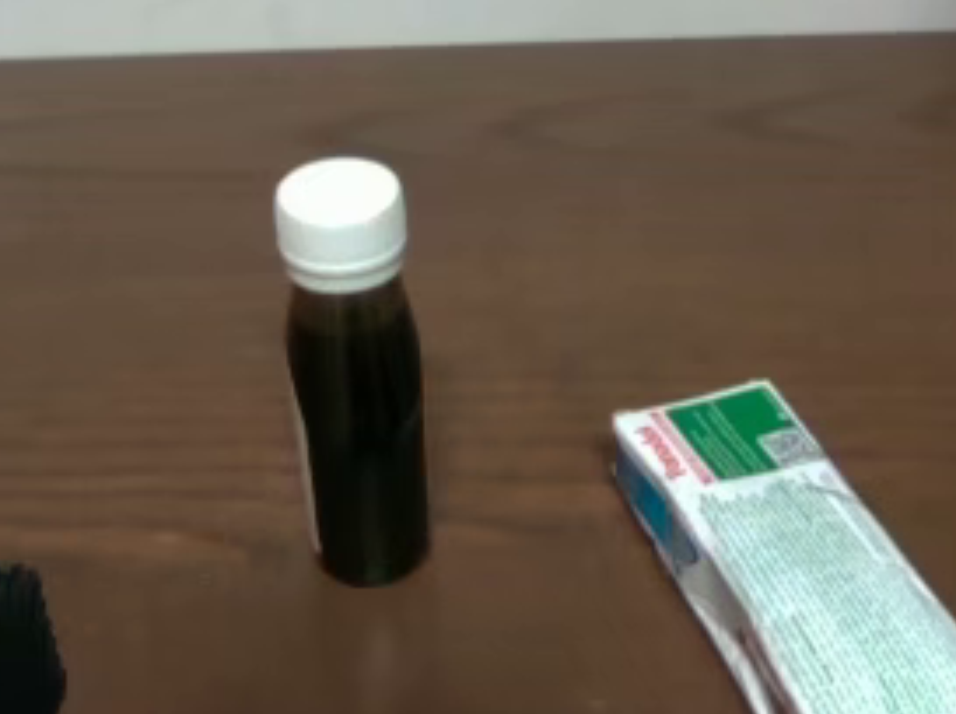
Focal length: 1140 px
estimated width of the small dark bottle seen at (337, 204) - 3.0 cm.
